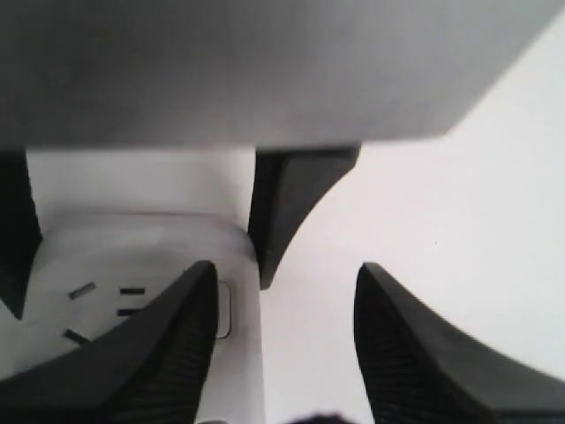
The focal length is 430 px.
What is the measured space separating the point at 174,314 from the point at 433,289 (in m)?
0.14

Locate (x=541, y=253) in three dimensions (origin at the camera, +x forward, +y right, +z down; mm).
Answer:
(219, 129, 29)

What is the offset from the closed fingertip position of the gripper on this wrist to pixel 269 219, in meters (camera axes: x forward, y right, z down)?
(0.015, -0.006, -0.026)

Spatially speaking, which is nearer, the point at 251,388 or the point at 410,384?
the point at 410,384

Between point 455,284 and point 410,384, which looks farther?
point 455,284

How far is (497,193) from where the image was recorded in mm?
230

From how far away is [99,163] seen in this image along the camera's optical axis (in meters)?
0.18

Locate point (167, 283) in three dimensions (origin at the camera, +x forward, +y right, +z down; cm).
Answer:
(14.2, -3.7, 2.9)

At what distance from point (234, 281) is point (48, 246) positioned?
60 mm

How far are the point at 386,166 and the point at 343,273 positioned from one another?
0.205 feet

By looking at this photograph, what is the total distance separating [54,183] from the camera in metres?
0.17

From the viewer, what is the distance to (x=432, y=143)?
233 mm

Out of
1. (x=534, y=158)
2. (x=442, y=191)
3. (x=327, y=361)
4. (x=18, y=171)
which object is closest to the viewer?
(x=18, y=171)

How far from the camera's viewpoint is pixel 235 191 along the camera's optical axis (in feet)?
0.63

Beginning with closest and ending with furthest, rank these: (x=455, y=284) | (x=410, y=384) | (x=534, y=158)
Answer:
(x=410, y=384), (x=455, y=284), (x=534, y=158)

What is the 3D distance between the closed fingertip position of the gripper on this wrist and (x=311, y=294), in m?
0.06

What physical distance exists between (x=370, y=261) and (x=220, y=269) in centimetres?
10.2

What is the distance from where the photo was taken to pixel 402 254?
0.20 meters

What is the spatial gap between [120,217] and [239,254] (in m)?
0.04

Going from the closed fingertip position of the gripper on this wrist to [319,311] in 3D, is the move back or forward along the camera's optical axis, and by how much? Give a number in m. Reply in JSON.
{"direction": "forward", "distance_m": 0.058}

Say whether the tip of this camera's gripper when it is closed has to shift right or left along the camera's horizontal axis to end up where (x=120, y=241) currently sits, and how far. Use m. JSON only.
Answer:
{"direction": "left", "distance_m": 0.055}

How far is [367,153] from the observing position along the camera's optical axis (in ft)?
0.72

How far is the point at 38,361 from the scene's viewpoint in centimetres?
12.4

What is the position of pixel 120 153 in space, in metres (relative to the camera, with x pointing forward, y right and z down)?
(0.187, -0.069, -0.018)

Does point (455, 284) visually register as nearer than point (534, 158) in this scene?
Yes

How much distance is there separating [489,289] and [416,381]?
0.528 ft

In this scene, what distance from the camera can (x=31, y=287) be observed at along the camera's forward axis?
0.13m
